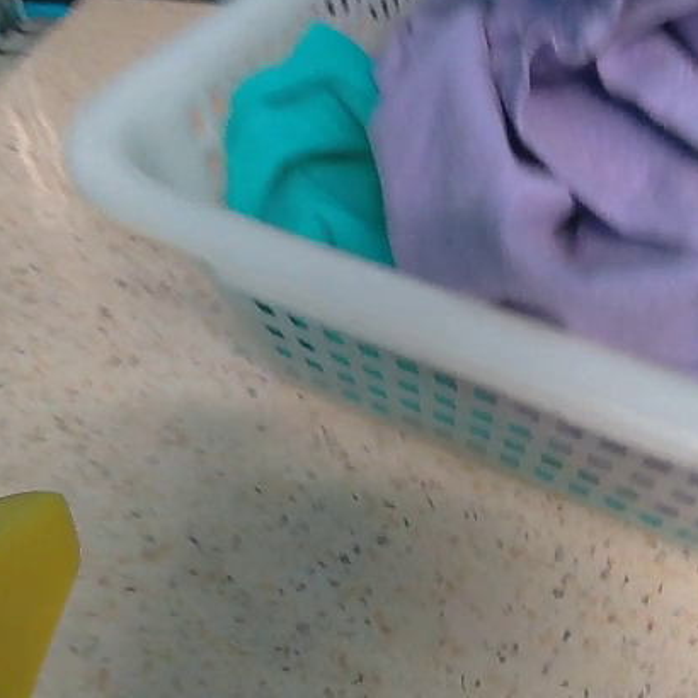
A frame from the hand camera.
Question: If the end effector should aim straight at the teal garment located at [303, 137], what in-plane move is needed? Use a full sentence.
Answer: The lateral and vertical move bringing the gripper in line with the teal garment located at [303, 137] is 0.027 m to the left and 0.028 m up.

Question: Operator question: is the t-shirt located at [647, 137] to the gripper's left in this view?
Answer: No

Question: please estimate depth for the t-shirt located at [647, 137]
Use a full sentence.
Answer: In camera coordinates, the t-shirt located at [647, 137] has a depth of 0.143 m.

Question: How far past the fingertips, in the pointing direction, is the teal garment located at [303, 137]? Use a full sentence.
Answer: Depth-wise, along the approach, the teal garment located at [303, 137] lies in front of the fingers by 0.109 m.

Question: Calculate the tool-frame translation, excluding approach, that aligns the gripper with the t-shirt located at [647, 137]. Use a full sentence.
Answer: The gripper should go 0.053 m to the right and 0.037 m up.

